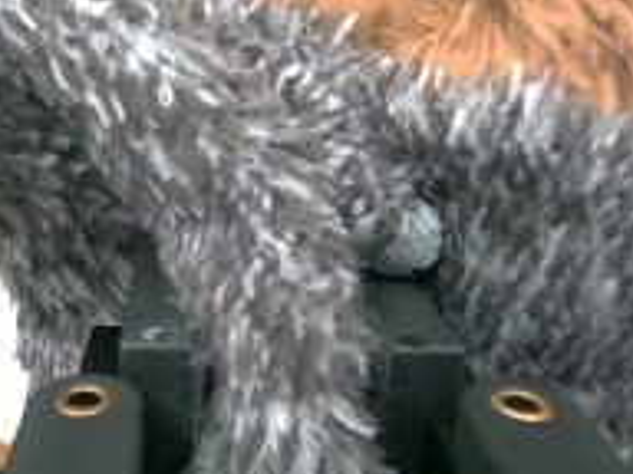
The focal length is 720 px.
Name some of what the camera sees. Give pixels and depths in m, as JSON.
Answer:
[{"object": "grey cloth", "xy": [281, 248], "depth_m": 0.075}]

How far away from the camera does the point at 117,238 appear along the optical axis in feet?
0.311

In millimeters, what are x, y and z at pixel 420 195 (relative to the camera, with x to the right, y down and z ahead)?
(13, -5, 94)

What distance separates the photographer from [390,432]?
0.076 metres

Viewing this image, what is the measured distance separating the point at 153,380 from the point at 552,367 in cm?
5.6

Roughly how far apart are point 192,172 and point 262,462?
3.2cm

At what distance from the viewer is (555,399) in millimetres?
75

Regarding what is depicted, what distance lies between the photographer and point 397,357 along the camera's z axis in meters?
0.075

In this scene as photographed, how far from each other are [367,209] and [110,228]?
0.112ft

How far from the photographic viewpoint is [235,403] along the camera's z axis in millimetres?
71

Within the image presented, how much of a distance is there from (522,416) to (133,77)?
0.053 metres

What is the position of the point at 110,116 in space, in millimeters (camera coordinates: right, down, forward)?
(-24, -14, 80)

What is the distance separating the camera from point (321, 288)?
2.90 inches

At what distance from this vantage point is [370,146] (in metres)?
0.092

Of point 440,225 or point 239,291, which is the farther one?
point 440,225

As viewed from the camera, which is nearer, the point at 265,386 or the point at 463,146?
the point at 265,386

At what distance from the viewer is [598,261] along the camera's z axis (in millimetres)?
98
